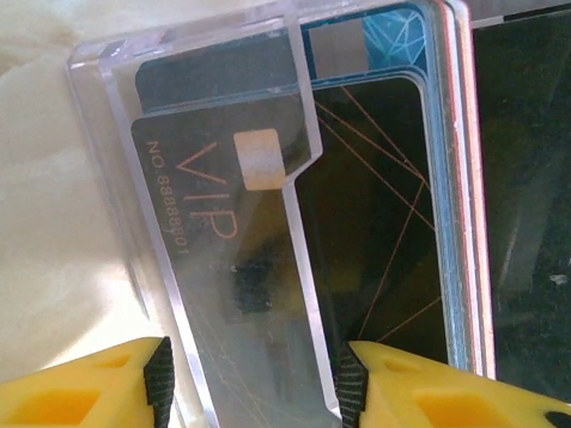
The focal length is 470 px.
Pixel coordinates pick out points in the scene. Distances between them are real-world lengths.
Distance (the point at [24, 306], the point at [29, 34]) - 2.0 inches
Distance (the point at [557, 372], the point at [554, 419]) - 1.9 inches
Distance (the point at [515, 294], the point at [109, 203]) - 3.4 inches
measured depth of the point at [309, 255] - 3.3 inches
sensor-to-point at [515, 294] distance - 4.0 inches
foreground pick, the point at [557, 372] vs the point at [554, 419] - The point at [554, 419]
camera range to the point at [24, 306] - 3.5 inches
